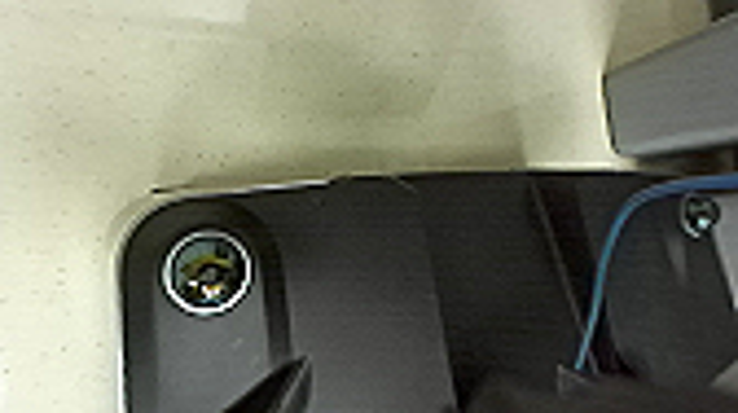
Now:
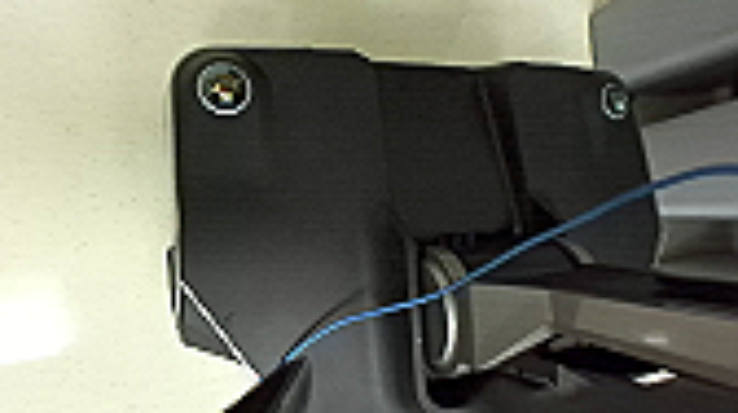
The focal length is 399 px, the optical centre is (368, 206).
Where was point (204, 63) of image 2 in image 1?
[175, 237]
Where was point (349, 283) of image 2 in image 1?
out of view
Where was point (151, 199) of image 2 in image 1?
[93, 349]
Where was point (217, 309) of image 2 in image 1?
out of view
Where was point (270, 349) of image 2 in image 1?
out of view
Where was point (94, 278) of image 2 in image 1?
out of view
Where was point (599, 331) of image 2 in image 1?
out of view
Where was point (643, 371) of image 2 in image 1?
out of view
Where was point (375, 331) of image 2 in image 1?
out of view
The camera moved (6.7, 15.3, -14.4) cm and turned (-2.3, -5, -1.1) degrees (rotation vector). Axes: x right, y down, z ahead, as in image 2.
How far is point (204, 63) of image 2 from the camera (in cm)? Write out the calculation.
In image 1: (175, 237)
Lens distortion: small
Without the rotation = (175, 237) rotated by (2.3, 5, 1.1) degrees = (216, 217)
Disparity in y = 217 − 63 = 154 px
Pixels from centre = 217 − 206 = 11 px
Depth = (focal length × move down − pixels from centre × move ahead) ÷ disparity = (399 × 15.3 − 11 × (-14.4)) ÷ 154 = (6104.7 − (-158.4)) ÷ 154 = 6263.1 ÷ 154 = 40.7 cm
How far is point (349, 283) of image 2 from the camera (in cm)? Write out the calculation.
In image 1: out of view, so can't triangulate
Estimated depth ≈ 41.9 cm
